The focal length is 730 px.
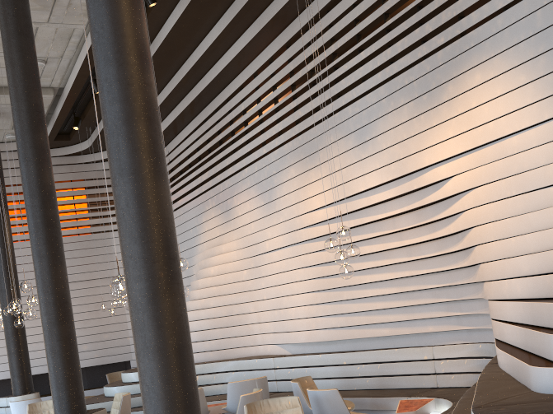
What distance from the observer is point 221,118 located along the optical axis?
13.0 metres

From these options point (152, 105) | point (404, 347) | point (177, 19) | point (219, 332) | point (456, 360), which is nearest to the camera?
point (152, 105)

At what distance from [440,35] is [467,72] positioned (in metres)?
0.56

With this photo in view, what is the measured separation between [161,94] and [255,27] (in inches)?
140

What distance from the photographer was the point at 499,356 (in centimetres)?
574

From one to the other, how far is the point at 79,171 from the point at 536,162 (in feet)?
42.4

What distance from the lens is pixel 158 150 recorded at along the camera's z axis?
16.0 ft

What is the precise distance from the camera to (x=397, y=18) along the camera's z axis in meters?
7.99

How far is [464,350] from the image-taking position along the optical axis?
8.48 meters

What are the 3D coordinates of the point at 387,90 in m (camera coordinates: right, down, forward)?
(1.22, -1.26, 8.14)

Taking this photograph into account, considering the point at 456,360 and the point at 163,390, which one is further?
the point at 456,360

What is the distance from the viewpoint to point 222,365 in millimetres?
11539

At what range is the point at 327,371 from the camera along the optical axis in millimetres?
10017

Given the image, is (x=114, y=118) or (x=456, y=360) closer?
(x=114, y=118)

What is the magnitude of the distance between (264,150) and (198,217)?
3329 mm

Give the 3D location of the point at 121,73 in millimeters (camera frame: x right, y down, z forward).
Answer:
(-990, -843, 4844)

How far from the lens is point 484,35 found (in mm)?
6748

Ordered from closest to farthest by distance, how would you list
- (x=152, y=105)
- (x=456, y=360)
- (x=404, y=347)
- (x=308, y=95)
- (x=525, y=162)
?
(x=152, y=105) < (x=525, y=162) < (x=456, y=360) < (x=404, y=347) < (x=308, y=95)

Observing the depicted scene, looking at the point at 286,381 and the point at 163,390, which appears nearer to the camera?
the point at 163,390

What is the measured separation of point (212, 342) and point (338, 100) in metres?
4.97

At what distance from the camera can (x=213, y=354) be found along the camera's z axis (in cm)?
1197

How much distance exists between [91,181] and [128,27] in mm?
12807

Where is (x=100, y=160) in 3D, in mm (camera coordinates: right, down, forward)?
(-4044, -1054, 17187)
